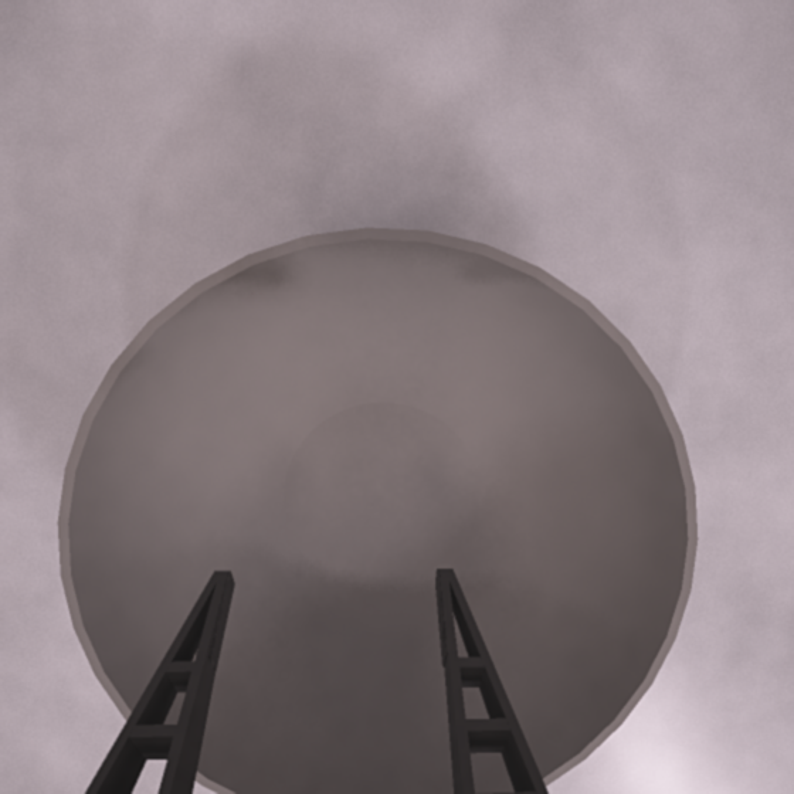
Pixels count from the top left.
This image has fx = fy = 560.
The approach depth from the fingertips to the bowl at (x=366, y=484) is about 7 cm.
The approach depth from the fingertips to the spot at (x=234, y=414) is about 8 cm.
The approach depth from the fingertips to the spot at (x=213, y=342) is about 8 cm.
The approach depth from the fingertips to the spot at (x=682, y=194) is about 13 cm.
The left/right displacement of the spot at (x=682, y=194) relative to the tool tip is 12 cm to the right.
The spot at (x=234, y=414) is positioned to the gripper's left.
